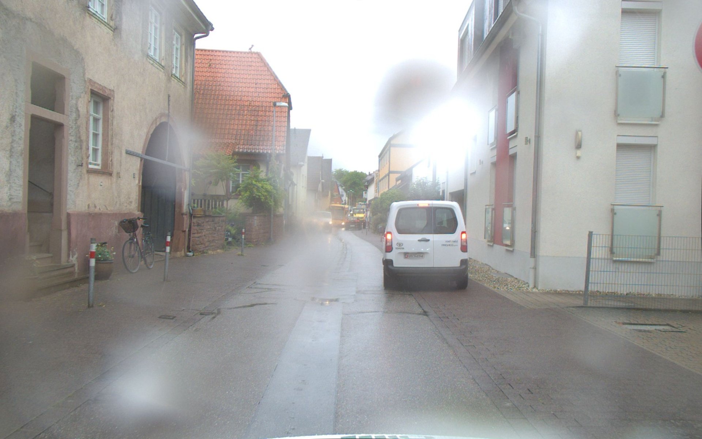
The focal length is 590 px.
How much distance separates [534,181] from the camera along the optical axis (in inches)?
542

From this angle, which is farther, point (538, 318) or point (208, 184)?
point (208, 184)

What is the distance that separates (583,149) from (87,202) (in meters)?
10.3

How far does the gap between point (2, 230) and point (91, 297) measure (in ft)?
5.23

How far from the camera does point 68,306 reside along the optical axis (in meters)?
8.51

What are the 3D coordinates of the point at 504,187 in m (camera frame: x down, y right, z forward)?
(-0.76, 4.21, 16.87)

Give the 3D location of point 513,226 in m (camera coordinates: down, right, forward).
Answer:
(0.26, 4.01, 15.05)

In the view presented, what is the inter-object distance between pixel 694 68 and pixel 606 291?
4.97 metres

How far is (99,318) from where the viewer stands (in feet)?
26.0

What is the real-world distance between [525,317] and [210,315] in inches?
182

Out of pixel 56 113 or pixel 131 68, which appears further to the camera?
pixel 131 68

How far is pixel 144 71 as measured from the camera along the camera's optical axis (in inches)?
574

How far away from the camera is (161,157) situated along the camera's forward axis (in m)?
18.3

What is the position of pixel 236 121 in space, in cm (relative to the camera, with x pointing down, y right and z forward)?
(-460, -617, 3013)

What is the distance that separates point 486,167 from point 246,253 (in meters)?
9.03

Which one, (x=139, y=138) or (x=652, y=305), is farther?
(x=139, y=138)

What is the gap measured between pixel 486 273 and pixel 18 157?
38.2ft

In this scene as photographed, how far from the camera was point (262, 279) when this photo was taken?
13.4 m

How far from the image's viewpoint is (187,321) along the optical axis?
7.99 meters

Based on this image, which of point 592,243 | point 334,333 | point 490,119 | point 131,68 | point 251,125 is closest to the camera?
point 334,333

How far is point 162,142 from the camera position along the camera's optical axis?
18438 mm

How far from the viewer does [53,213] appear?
34.1ft

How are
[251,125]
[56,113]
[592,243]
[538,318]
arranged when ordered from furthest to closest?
[251,125], [592,243], [56,113], [538,318]
